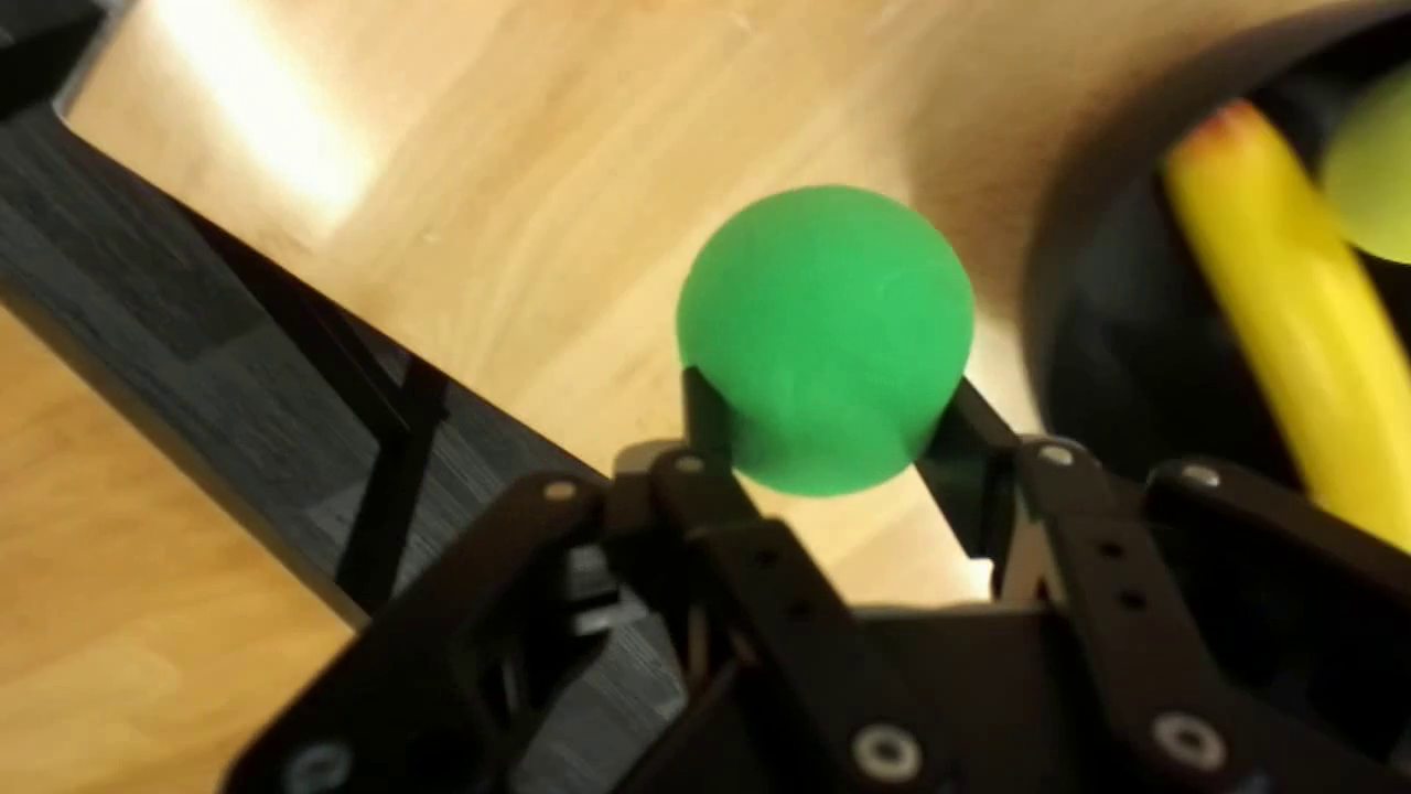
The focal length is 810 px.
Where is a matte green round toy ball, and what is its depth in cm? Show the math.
Location: (825, 312)
Edges: (720, 392), (962, 269)
Span in the image = √((962 − 720)² + (392 − 269)²) = 271 px
Physical span ≈ 5.0 cm
Depth = focal length × physical span / span in the image = 810 × 5.0 / 271 = 14.9 cm
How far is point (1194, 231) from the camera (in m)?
0.248
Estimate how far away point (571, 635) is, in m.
0.115
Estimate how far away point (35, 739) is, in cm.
74.0
